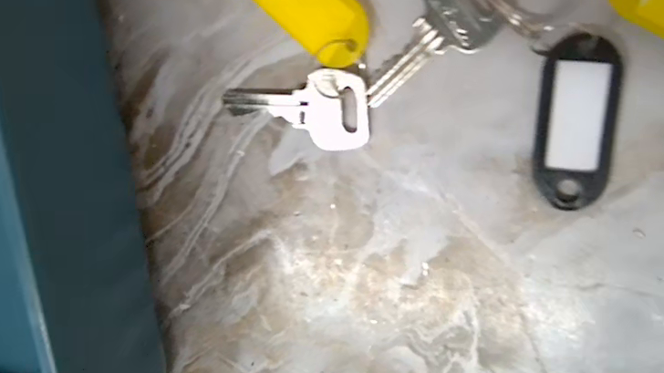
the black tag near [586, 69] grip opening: 2 centimetres
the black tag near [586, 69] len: 5 centimetres
